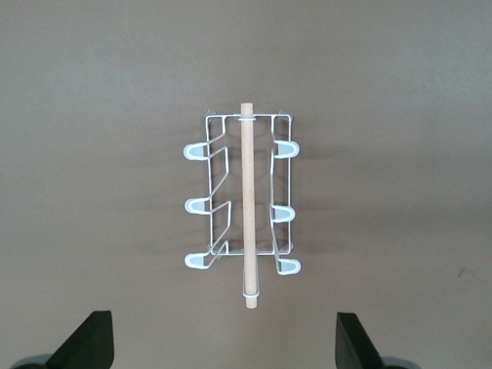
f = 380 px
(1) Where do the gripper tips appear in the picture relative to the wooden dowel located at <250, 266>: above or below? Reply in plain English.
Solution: The gripper tips appear below the wooden dowel located at <250, 266> in the picture.
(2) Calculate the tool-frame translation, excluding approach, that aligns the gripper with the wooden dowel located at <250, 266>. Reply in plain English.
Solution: The gripper should go 1.3 cm to the right and 5.3 cm down.
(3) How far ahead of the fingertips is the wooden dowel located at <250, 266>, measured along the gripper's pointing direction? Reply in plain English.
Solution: 29.3 cm from the fingertips.
